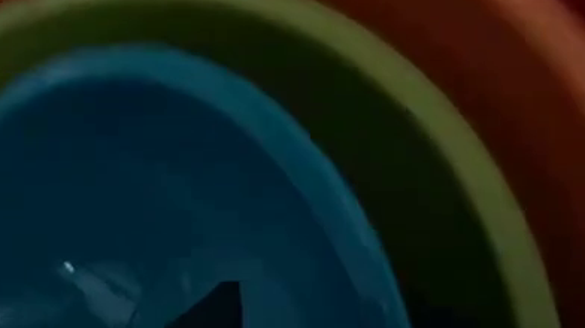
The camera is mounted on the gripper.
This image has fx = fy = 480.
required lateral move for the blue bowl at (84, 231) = left
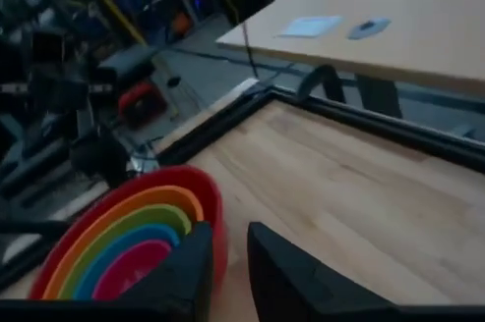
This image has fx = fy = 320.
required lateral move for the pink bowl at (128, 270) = left
